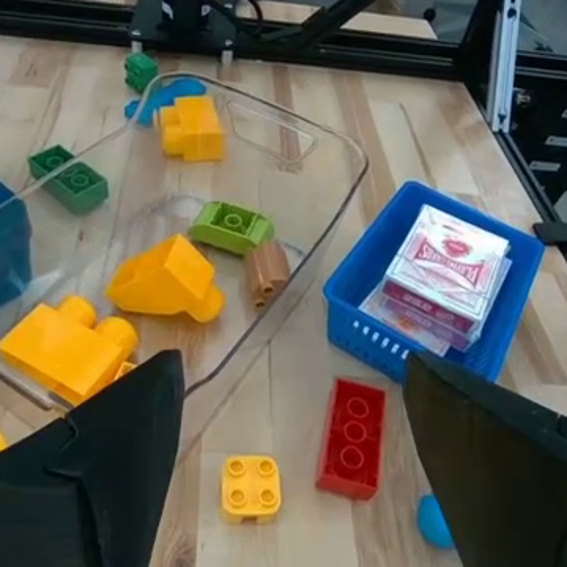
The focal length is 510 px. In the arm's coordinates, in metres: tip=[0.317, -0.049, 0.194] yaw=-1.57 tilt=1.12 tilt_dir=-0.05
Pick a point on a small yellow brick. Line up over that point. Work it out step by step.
Small yellow brick: pixel (251, 487)
Where the gripper would land: below the image
Error right in the image ≈ 0.006 m
Error up in the image ≈ 0.052 m
Image right, in the arm's axes = (cos(yaw), sin(yaw)) = (cos(-1.57), sin(-1.57)) = (0.001, -1.000)
Image up, in the arm's axes = (-sin(yaw), cos(yaw)) = (1.000, 0.001)
Move = error right · image right + error up · image up = 0.006 · (0.001, -1.000) + 0.052 · (1.000, 0.001) = (0.052, -0.006) m
Goal = tip + move = (0.317, -0.049) + (0.052, -0.006) = (0.369, -0.055) m
Distance to move = √(0.052² + (-0.006)²) = 0.052 m
Already lined up (within 0.02 m)? 0.052 ≥ 0.02, so no
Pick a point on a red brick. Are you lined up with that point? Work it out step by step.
Red brick: pixel (353, 437)
Where the gripper would land: below the image
Error right in the image ≈ 0.066 m
Error up in the image ≈ 0.085 m
Image right, in the arm's axes = (cos(yaw), sin(yaw)) = (cos(-1.57), sin(-1.57)) = (0.001, -1.000)
Image up, in the arm's axes = (-sin(yaw), cos(yaw)) = (1.000, 0.001)
Move = error right · image right + error up · image up = 0.066 · (0.001, -1.000) + 0.085 · (1.000, 0.001) = (0.085, -0.066) m
Goal = tip + move = (0.317, -0.049) + (0.085, -0.066) = (0.402, -0.115) m
Distance to move = √(0.085² + (-0.066)²) = 0.108 m
Lined up (within 0.02 m)? 0.108 ≥ 0.02, so no
